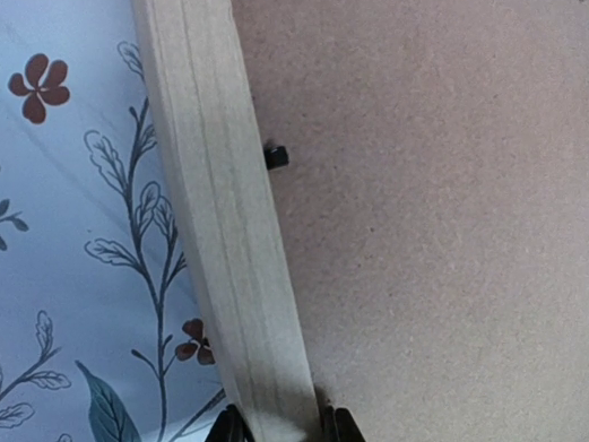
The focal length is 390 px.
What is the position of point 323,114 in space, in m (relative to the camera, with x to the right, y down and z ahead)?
(0.008, -0.028, 0.100)

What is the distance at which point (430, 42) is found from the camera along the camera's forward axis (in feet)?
0.37

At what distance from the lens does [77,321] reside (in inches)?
3.33

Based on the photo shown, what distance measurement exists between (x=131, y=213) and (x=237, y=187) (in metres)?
0.03

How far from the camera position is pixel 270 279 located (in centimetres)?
8.4

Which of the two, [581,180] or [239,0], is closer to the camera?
[239,0]

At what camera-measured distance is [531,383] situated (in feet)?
0.49

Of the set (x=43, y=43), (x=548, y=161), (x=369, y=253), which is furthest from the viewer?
(x=548, y=161)

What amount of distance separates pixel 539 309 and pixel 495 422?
5.4 centimetres

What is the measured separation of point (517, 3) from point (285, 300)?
6.29 inches

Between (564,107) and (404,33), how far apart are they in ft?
0.32

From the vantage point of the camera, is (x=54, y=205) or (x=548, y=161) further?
(x=548, y=161)

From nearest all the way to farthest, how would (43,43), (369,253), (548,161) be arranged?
(43,43) < (369,253) < (548,161)

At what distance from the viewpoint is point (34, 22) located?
74 millimetres

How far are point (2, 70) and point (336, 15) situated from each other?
0.301 feet

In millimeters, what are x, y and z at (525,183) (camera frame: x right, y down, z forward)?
(91, -15, 133)

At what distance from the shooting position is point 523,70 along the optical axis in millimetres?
132

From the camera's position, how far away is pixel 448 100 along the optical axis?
11.6cm

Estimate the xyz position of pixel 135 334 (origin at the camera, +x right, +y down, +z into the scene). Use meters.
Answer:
(-0.041, 0.029, 0.091)

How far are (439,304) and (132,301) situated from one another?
92 mm

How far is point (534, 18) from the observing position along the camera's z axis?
0.450ft

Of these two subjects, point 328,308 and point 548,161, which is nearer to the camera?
point 328,308

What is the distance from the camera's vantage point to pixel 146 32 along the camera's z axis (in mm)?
77
